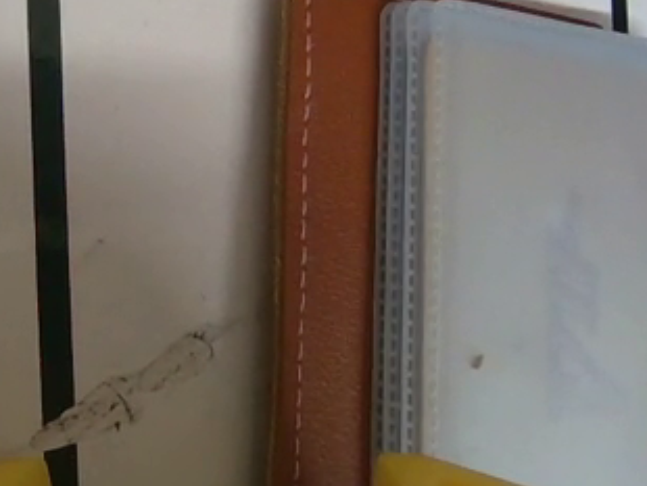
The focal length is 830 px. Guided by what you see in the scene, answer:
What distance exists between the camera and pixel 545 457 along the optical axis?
121 millimetres

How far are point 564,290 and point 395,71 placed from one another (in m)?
0.040

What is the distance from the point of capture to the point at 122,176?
0.318 feet

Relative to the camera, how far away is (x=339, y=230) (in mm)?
105

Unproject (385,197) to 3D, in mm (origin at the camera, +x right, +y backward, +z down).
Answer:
(8, -108, -6)

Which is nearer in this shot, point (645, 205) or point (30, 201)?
point (30, 201)

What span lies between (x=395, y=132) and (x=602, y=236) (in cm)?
3.9

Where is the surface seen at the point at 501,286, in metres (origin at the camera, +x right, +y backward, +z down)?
(0.023, -0.116, 0.006)

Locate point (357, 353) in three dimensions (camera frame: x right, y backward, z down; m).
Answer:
(0.004, -0.108, 0.014)

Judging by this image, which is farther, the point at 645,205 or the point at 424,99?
the point at 645,205

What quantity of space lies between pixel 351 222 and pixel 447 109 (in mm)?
20

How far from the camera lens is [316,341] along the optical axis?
0.104m

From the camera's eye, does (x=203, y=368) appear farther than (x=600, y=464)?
No

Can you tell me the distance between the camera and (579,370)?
0.124 m

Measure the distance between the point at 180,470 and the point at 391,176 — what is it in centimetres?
4.5

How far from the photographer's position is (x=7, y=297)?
90mm

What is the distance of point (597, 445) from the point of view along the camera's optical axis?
0.416ft

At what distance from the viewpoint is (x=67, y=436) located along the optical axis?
94 mm

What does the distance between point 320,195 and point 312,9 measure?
0.93 inches

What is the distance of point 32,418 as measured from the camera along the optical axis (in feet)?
0.301
